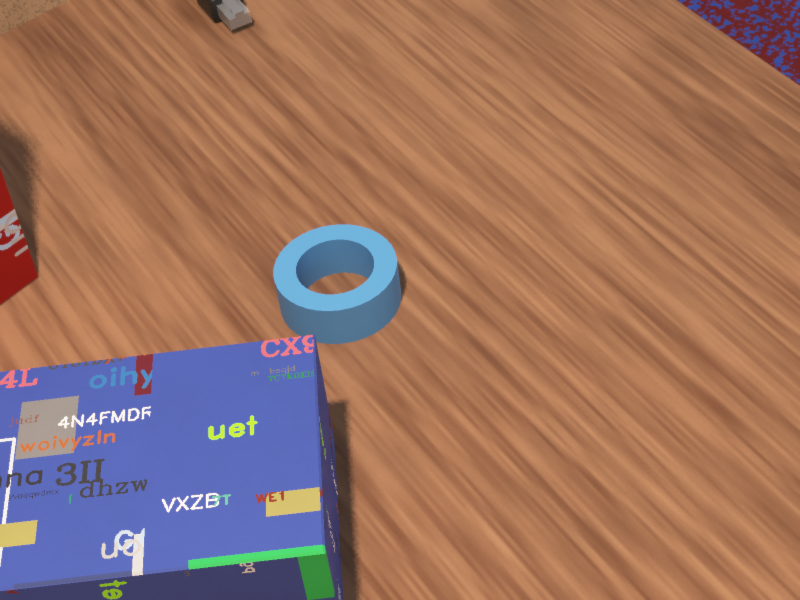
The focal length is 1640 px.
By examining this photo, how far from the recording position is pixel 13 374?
585 millimetres

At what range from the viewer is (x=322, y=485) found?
1.768ft

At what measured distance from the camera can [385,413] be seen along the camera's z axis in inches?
24.89

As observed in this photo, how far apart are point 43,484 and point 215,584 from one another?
0.070m

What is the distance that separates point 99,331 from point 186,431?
0.442ft

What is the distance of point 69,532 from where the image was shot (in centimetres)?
53.2

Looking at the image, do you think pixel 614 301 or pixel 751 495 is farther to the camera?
pixel 614 301

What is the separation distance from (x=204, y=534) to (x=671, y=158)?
0.299m

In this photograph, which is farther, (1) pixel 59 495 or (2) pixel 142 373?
(2) pixel 142 373

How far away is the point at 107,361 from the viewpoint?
58.5cm

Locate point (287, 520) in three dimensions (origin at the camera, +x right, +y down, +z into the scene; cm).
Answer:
(-3.6, 7.1, 52.7)

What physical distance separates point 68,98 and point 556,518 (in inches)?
13.61

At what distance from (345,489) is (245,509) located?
0.081m

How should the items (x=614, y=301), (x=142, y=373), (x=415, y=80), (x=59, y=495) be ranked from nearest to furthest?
(x=59, y=495)
(x=142, y=373)
(x=614, y=301)
(x=415, y=80)

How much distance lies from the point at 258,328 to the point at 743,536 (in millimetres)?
214

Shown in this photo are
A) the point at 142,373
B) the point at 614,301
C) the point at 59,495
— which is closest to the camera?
the point at 59,495

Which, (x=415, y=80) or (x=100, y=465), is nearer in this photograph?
(x=100, y=465)

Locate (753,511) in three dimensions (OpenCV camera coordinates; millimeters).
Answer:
(125, 75, 583)

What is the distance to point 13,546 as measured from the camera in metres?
0.531

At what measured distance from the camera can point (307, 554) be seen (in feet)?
1.699

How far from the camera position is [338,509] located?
1.973 ft

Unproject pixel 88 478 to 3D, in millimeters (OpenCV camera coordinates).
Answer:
(-104, 59, 548)

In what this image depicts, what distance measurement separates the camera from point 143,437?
558mm
